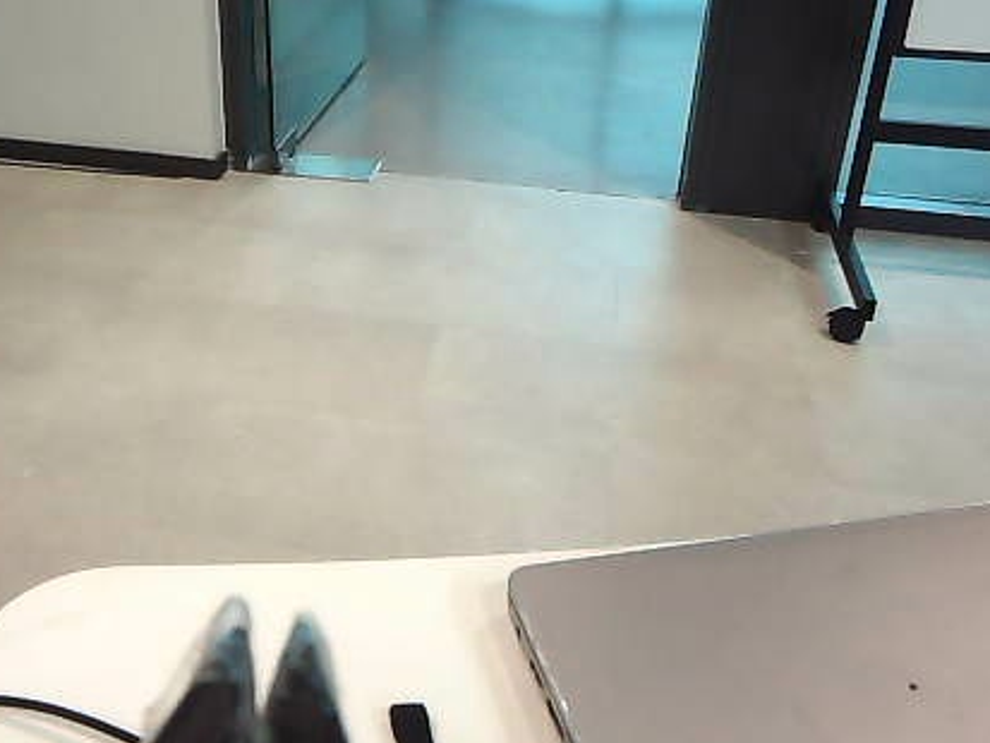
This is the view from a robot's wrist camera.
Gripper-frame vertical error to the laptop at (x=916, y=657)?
down: 24.0 centimetres
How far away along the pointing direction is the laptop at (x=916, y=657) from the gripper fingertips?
approx. 20.3 centimetres
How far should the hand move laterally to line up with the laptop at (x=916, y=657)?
right: 20.0 centimetres
